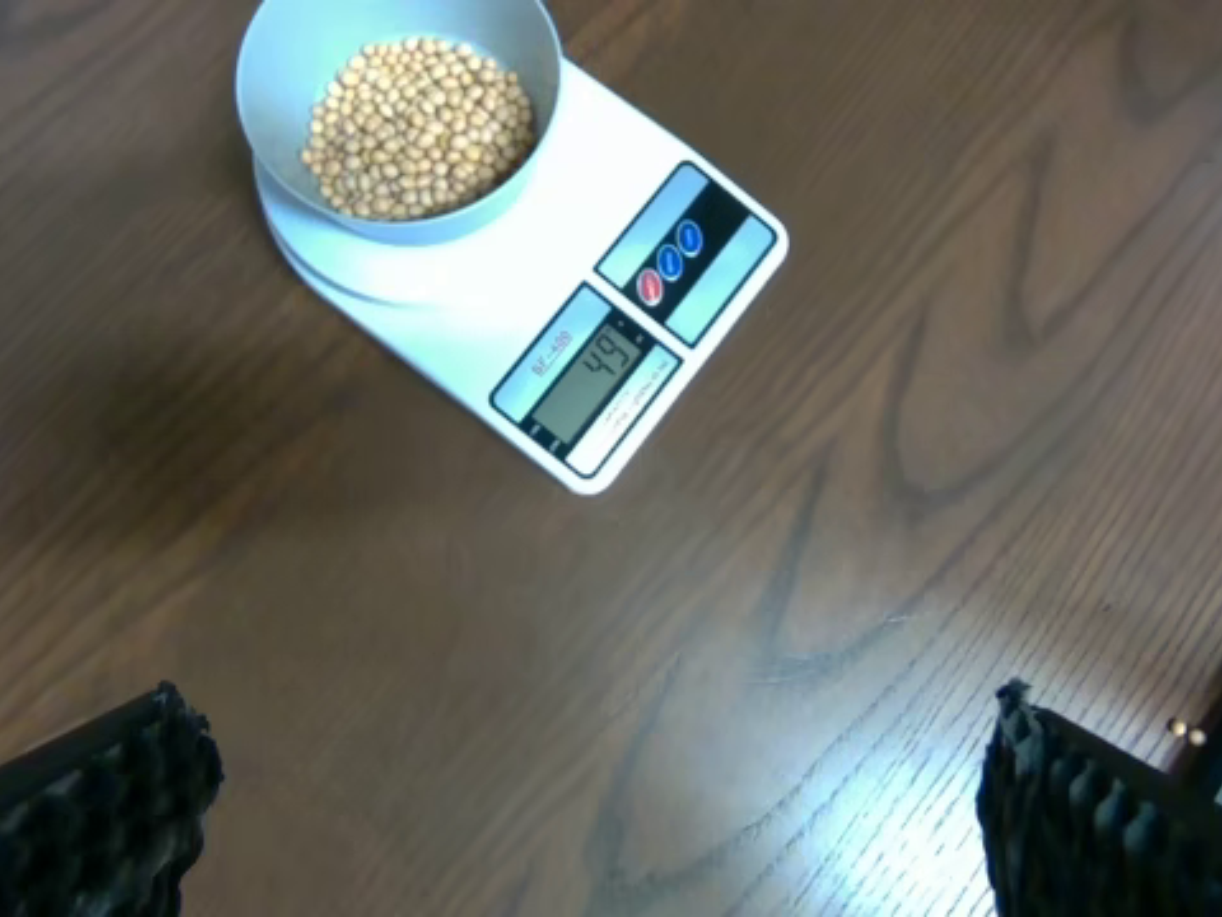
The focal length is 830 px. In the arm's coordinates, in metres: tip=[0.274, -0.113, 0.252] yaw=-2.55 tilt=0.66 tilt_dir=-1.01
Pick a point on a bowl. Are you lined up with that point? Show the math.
Bowl: at (319, 47)
Where the gripper would land if lowered vertically: (587, 664)
Gap right in the image ≈ -0.111 m
Gap up in the image ≈ 0.242 m
Image right, in the arm's axes = (cos(yaw), sin(yaw)) = (cos(-2.55), sin(-2.55)) = (-0.830, -0.558)
Image up, in the arm's axes = (-sin(yaw), cos(yaw)) = (0.558, -0.830)
Move = gap right * image right + gap up * image up = -0.111 * (-0.830, -0.558) + 0.242 * (0.558, -0.830) = (0.227, -0.139) m
Target = tip + move = (0.274, -0.113) + (0.227, -0.139) = (0.501, -0.252) m
Distance to move = sqrt(0.227^2 + (-0.139)^2) = 0.266 m
Lined up (within 0.02 m)? 0.266 >= 0.02, so no
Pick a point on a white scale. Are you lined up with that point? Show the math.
White scale: at (561, 314)
Where the gripper would land if lowered vertically: (587, 664)
Gap right in the image ≈ -0.013 m
Gap up in the image ≈ 0.146 m
Image right, in the arm's axes = (cos(yaw), sin(yaw)) = (cos(-2.55), sin(-2.55)) = (-0.830, -0.558)
Image up, in the arm's axes = (-sin(yaw), cos(yaw)) = (0.558, -0.830)
Move = gap right * image right + gap up * image up = -0.013 * (-0.830, -0.558) + 0.146 * (0.558, -0.830) = (0.092, -0.114) m
Target = tip + move = (0.274, -0.113) + (0.092, -0.114) = (0.366, -0.227) m
Distance to move = sqrt(0.092^2 + (-0.114)^2) = 0.146 m
Lined up (within 0.02 m)? 0.146 >= 0.02, so no
